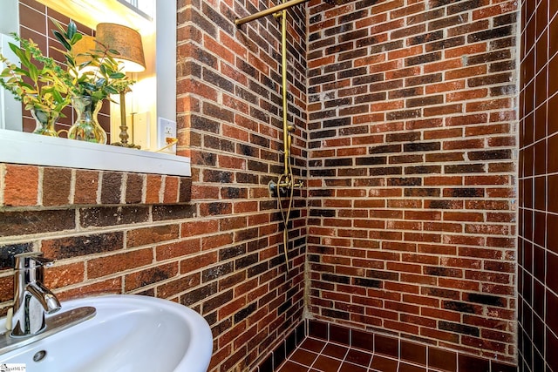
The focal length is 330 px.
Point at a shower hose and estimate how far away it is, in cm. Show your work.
Position in the image: (289, 208)
Edges: (287, 271), (289, 157)
Span in the image = sqrt((289 - 287)^2 + (271 - 157)^2) = 114 px
Physical span: about 60.5 cm
Distance = focal length * physical span / span in the image = 330 * 60.5 / 114 = 175.1 cm
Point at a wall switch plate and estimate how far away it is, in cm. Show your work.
Position in the image: (166, 134)
Edges: (163, 118), (167, 152)
Span in the image = sqrt((167 - 163)^2 + (152 - 118)^2) = 34 px
Physical span: about 12.0 cm
Distance = focal length * physical span / span in the image = 330 * 12.0 / 34 = 116.5 cm
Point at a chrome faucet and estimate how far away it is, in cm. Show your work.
Position in the image: (30, 295)
Edges: (30, 334), (32, 252)
Span in the image = sqrt((32 - 30)^2 + (334 - 252)^2) = 82 px
Physical span: about 17.4 cm
Distance = focal length * physical span / span in the image = 330 * 17.4 / 82 = 70.0 cm
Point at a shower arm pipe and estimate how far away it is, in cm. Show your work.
Position in the image: (284, 91)
Edges: (284, 3), (291, 180)
Span in the image = sqrt((291 - 284)^2 + (180 - 3)^2) = 177 px
Physical span: about 90.6 cm
Distance = focal length * physical span / span in the image = 330 * 90.6 / 177 = 168.9 cm
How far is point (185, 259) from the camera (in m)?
1.13
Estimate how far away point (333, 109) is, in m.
1.92
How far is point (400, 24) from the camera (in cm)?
172.7
